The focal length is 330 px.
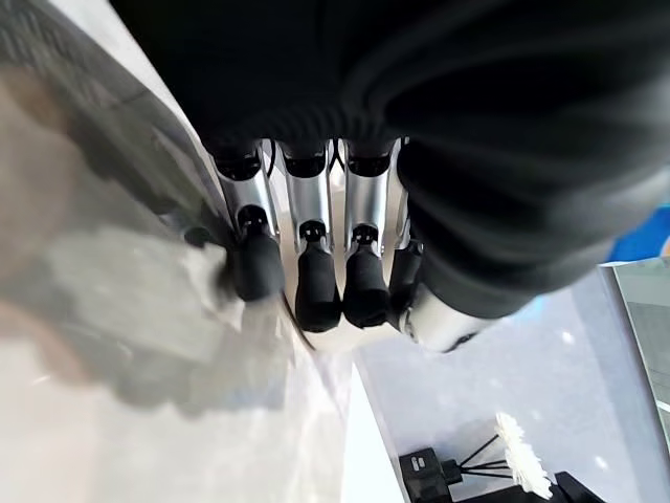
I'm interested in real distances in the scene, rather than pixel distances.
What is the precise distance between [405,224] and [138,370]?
3.90 inches

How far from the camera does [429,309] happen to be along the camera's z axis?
0.310 ft

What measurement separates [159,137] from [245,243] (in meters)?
0.04

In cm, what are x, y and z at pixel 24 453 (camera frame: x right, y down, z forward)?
(-4.8, 2.7, 4.9)

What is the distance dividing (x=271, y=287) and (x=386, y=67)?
0.270 feet

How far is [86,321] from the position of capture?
6.4 centimetres

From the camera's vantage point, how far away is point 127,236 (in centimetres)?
8.0

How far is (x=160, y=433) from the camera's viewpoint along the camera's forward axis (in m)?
0.07

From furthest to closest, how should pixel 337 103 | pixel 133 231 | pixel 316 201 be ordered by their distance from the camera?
pixel 316 201
pixel 133 231
pixel 337 103

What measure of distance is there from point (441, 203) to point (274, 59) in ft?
0.13

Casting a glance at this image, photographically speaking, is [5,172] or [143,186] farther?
[143,186]

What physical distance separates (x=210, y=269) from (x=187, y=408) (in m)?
0.04

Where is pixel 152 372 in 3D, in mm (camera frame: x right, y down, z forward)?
(-44, 23, 76)

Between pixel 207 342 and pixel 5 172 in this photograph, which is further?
pixel 207 342

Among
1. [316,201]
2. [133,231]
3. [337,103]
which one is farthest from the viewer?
[316,201]

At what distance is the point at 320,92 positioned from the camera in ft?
0.19

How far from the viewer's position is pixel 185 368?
86 millimetres

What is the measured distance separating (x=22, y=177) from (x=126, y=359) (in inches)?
1.65

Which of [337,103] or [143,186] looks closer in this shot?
[337,103]

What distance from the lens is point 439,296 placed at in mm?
87

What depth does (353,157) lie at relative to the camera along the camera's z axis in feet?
0.37

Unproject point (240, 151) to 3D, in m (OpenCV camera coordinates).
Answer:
(-0.031, -0.037, 0.101)

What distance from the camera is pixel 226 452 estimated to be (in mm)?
94
